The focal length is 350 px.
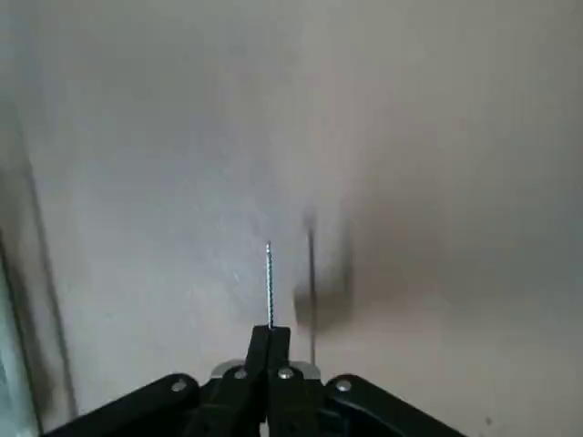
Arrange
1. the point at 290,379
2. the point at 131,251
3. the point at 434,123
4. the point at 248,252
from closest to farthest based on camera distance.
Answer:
the point at 290,379
the point at 434,123
the point at 248,252
the point at 131,251

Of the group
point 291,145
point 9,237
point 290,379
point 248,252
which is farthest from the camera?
point 9,237

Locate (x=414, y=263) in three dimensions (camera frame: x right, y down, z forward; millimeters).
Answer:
(49, 18, 144)

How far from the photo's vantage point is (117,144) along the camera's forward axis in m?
0.182

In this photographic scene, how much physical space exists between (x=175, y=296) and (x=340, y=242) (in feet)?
0.325

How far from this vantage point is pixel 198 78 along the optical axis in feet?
0.515

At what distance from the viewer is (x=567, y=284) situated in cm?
12.6

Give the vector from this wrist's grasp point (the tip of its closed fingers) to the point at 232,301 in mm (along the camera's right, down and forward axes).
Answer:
(-22, -13, 25)

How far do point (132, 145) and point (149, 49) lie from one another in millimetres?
47

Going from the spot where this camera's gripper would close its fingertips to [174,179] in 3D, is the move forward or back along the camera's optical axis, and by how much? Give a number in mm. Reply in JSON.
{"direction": "forward", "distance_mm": 19}

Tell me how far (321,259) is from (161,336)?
11.2 centimetres

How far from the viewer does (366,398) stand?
0.096 meters

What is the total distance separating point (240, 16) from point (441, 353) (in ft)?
0.538

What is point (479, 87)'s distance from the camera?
0.398ft

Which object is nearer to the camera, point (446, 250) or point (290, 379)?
point (290, 379)

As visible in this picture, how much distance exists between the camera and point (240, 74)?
0.491 ft

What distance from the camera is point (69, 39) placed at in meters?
0.176

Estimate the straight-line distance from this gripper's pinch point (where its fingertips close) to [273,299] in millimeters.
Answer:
23

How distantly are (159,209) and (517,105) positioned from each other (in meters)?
0.162

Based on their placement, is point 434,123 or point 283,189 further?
point 283,189

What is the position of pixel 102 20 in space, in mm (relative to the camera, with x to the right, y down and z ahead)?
(-91, -95, 167)

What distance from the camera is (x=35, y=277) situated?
23.2 centimetres

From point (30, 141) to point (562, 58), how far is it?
0.255 m

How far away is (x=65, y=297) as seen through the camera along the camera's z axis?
0.226 m

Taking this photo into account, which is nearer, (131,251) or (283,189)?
(283,189)

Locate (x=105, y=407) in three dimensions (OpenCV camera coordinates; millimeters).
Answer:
(-50, 50, 93)

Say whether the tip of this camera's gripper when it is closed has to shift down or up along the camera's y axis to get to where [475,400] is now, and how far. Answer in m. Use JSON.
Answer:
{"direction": "down", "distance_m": 0.022}
